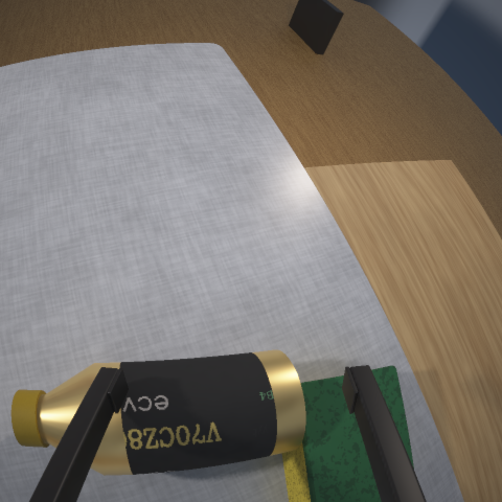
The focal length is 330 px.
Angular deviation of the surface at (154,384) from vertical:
60 degrees
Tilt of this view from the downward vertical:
33 degrees
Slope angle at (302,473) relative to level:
89 degrees
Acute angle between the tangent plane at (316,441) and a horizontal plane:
0 degrees
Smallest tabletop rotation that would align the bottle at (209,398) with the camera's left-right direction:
10 degrees
